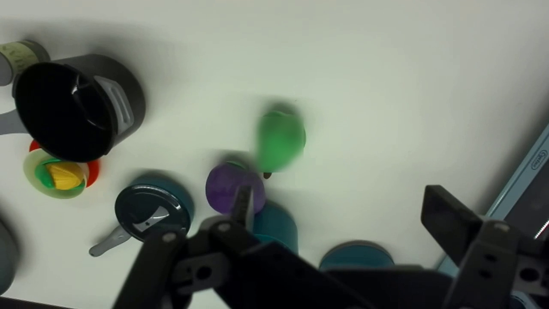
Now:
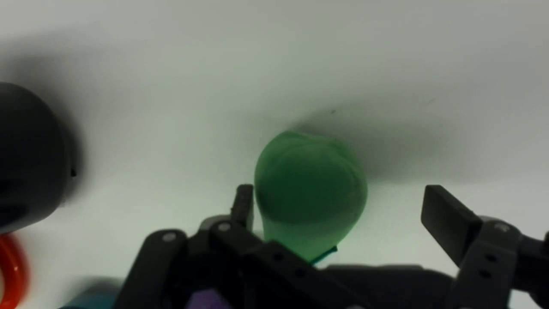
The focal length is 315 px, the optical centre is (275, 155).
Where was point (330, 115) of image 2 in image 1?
[294, 102]
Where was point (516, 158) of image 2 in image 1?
[368, 131]
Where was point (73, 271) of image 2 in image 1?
[133, 166]
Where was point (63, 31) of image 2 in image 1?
[141, 26]
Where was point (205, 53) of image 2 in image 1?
[233, 59]
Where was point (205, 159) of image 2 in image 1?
[226, 113]
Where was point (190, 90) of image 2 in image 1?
[222, 77]
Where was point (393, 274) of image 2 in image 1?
on the gripper
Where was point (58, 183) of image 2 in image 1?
[142, 120]
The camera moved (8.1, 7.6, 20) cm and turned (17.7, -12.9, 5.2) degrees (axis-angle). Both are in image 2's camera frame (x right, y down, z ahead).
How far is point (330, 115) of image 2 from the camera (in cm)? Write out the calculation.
In image 1: (294, 102)
Lens distortion: small
With the camera's turn undone = (294, 102) rotated by (-17.7, 12.9, -5.2) degrees = (367, 195)
Parallax in y = 195 − 115 = 80 px
Pixels from centre = 195 − 155 = 40 px
Depth = (focal length × move down − pixels from centre × move ahead) / parallax = (315 × 7.6 − 40 × 20) / 80 = (2394 − 800) / 80 = 1594 / 80 = 19.9 cm
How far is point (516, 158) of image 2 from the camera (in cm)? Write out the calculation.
In image 1: (368, 131)
Lens distortion: small
With the camera's turn undone = (368, 131) rotated by (-17.7, 12.9, -5.2) degrees = (457, 219)
Parallax in y = 219 − 158 = 61 px
Pixels from centre = 219 − 155 = 64 px
Depth = (focal length × move down − pixels from centre × move ahead) / parallax = (315 × 7.6 − 64 × 20) / 61 = (2394 − 1280) / 61 = 1114 / 61 = 18.3 cm
